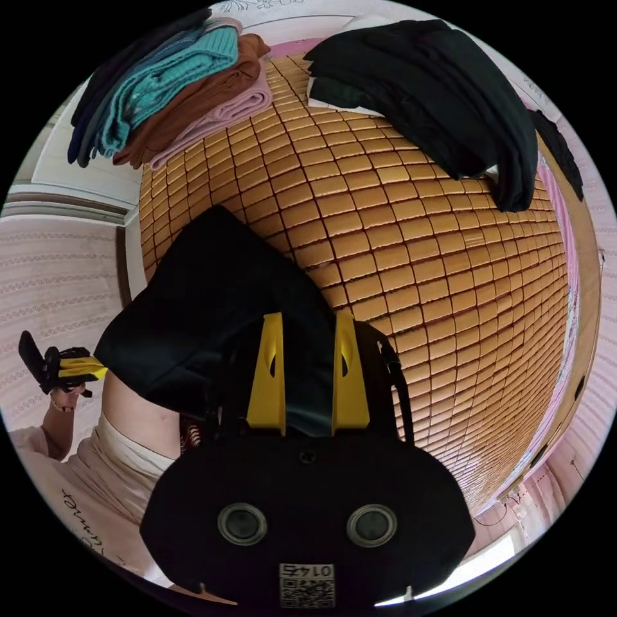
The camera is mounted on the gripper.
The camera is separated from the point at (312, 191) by 14.8 cm.
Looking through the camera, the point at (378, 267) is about 15.6 cm away.
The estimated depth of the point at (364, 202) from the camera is 14.6 cm.
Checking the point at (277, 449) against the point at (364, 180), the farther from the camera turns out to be the point at (364, 180).
